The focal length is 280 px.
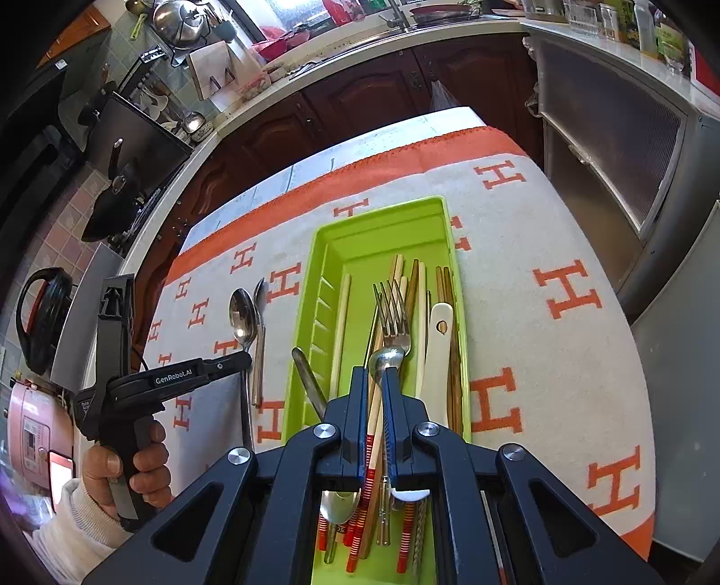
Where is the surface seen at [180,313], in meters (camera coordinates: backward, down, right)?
(-0.382, 0.007, -0.321)

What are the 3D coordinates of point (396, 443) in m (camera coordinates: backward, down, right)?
(-0.076, 0.040, 0.007)

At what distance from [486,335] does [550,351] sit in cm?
4.9

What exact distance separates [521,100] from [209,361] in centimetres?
104.6

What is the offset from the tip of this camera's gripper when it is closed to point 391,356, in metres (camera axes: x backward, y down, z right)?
(-0.061, -0.004, 0.012)

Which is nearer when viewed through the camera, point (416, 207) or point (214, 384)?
point (416, 207)

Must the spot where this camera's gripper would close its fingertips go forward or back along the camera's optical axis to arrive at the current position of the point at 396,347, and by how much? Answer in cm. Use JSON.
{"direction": "forward", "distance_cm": 6.5}

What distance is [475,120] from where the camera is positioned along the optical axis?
1.045 ft

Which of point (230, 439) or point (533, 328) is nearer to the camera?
point (533, 328)

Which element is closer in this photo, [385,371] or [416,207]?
[385,371]

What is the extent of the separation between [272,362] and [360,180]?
0.247 meters

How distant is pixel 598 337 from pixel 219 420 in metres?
0.355

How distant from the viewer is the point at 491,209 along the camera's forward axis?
232 millimetres

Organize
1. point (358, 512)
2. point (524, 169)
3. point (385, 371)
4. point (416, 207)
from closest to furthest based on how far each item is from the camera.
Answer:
point (385, 371) < point (358, 512) < point (416, 207) < point (524, 169)

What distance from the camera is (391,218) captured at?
0.224 m

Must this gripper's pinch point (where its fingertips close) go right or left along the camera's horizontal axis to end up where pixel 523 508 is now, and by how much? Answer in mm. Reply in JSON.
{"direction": "right", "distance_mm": 34}

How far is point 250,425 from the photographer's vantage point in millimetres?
228

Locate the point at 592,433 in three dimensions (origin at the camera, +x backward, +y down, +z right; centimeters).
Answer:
(-12.2, 8.0, 14.2)

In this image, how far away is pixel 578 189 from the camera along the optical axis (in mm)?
604

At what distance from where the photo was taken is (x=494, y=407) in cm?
16.1

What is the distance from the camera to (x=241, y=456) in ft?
0.210

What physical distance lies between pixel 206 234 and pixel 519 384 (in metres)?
0.591

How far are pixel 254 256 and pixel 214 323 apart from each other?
10.6 centimetres

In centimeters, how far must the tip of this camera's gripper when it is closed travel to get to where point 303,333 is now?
8.9

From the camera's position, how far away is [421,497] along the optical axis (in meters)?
0.134

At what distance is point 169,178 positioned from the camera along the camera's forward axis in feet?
2.233

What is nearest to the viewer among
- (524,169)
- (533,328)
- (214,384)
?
(533,328)
